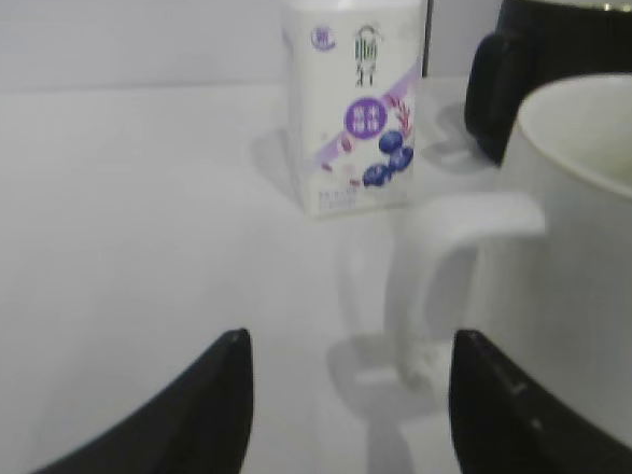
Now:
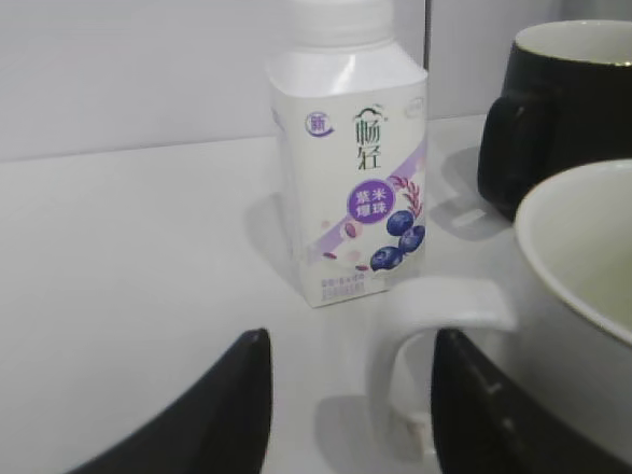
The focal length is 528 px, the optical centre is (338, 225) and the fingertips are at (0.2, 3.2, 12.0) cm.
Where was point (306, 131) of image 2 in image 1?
[311, 45]
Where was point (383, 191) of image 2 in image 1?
[377, 109]
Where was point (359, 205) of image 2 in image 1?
[355, 120]
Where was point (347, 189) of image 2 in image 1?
[345, 104]
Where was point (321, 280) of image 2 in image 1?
[318, 192]
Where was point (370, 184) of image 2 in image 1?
[366, 101]
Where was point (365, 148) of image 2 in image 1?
[363, 65]
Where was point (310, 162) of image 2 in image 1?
[314, 75]
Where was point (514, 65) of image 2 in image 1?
[506, 9]
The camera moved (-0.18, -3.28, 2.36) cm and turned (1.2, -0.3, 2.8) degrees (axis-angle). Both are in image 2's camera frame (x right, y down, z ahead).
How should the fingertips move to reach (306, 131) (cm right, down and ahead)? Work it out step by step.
Match in image 1: (311, 45)
Lens distortion: small
Corrected for the turn = (311, 45) rotated by (-1.2, 0.3, -2.8) degrees = (306, 59)
Shift in y = 59 - 131 = -72 px
Pixels from centre = 59 - 225 = -166 px
Depth = (focal length * move down - pixels from centre * move ahead) / shift = (528 * (-3.28) - (-166) * 2.36) / (-72) = (-1731.84 - (-391.76)) / (-72) = -1340.08 / (-72) = 18.6 cm
Right of the camera = (x - centre x) * depth / focal length = (306 - 338) * 18.6 / 528 = -1.1 cm
Down from the camera = (y - centre y) * depth / focal length = (131 - 225) * 18.6 / 528 = -3.3 cm
From the fingertips = (right, down, depth) - fingertips = (-1.1, -3.3, 18.6) - (0.2, 3.2, 12.0) = (-1.3, -6.5, 6.6) cm
Between the fingers? no
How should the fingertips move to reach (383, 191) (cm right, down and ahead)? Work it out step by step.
Match in image 1: (377, 109)
Lens distortion: small
Corrected for the turn = (377, 109) rotated by (-1.2, 0.3, -2.8) degrees = (374, 119)
Shift in y = 119 - 191 = -72 px
Pixels from centre = 119 - 225 = -106 px
Depth = (focal length * move down - pixels from centre * move ahead) / shift = (528 * (-3.28) - (-106) * 2.36) / (-72) = (-1731.84 - (-250.16)) / (-72) = -1481.68 / (-72) = 20.6 cm
Right of the camera = (x - centre x) * depth / focal length = (383 - 338) * 20.6 / 528 = 1.8 cm
Down from the camera = (y - centre y) * depth / focal length = (191 - 225) * 20.6 / 528 = -1.3 cm
From the fingertips = (right, down, depth) - fingertips = (1.8, -1.3, 20.6) - (0.2, 3.2, 12.0) = (1.6, -4.5, 8.6) cm
Between the fingers? no
